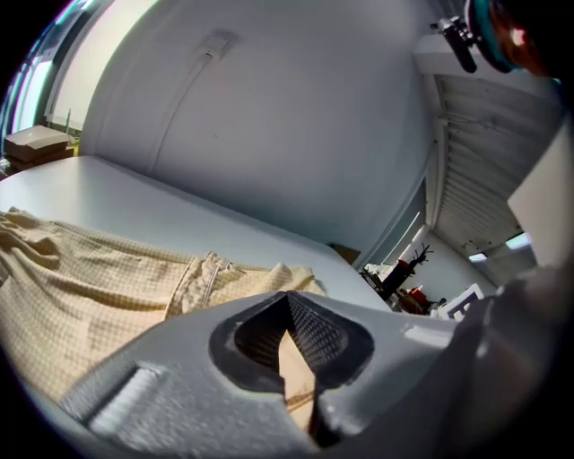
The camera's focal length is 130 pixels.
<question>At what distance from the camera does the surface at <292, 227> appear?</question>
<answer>0.724 metres</answer>
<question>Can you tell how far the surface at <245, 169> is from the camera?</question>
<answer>0.478 metres</answer>
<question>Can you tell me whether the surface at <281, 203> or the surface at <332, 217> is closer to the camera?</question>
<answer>The surface at <281, 203></answer>
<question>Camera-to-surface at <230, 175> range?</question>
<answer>0.463 metres</answer>
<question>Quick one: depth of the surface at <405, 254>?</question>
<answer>3.632 metres</answer>
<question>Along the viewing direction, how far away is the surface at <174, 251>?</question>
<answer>0.189 metres</answer>
